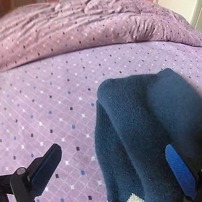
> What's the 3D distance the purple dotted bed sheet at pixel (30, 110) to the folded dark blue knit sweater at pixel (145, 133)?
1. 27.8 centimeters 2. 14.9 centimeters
1. 27.8 centimeters
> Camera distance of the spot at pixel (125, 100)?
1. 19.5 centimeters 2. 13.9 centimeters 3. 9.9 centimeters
1. 19.5 centimeters
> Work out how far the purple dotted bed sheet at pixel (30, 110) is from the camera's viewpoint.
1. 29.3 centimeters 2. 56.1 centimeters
1. 29.3 centimeters
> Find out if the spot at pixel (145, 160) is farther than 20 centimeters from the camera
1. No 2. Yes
1. No
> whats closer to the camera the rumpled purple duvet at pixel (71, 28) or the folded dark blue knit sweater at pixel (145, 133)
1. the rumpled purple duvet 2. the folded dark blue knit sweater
2. the folded dark blue knit sweater
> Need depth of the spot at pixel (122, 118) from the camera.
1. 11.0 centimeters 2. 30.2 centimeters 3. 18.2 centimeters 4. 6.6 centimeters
3. 18.2 centimeters
